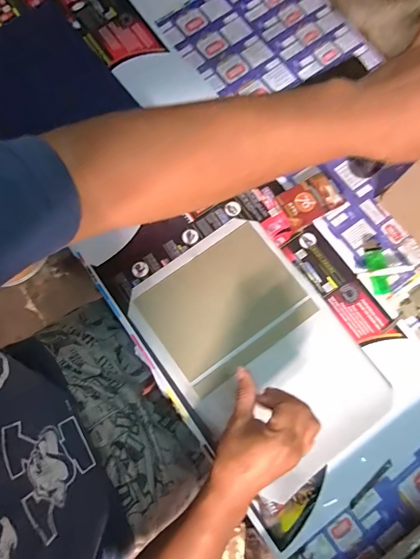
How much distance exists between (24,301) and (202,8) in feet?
3.611

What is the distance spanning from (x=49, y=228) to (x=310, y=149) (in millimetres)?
200

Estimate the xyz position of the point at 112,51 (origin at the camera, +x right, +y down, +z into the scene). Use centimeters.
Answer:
(-17.0, -39.8, 64.1)

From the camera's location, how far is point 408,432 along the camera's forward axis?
0.450m

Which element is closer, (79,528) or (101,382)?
(79,528)

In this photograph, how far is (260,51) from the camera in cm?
62.1

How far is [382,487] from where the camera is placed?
436 millimetres

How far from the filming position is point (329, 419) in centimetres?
45.9

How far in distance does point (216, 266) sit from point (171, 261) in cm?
6.8

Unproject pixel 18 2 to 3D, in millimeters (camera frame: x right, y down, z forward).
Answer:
(-340, -491, 662)

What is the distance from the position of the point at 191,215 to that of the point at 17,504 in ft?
1.323

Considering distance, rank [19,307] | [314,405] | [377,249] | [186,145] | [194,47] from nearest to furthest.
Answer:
[186,145], [314,405], [377,249], [194,47], [19,307]

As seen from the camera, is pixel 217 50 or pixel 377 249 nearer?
pixel 377 249

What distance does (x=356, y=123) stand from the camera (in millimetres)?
259

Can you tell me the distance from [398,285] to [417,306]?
39 millimetres

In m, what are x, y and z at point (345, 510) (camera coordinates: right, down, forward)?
(0.175, 0.298, 0.428)

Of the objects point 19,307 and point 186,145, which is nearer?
point 186,145

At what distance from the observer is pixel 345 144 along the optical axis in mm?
269

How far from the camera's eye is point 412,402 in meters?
0.463

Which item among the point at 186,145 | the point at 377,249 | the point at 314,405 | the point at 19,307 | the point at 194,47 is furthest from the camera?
the point at 19,307

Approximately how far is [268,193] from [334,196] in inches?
3.87

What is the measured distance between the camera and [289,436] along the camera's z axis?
32.7 centimetres

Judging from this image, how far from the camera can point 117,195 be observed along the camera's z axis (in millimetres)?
267
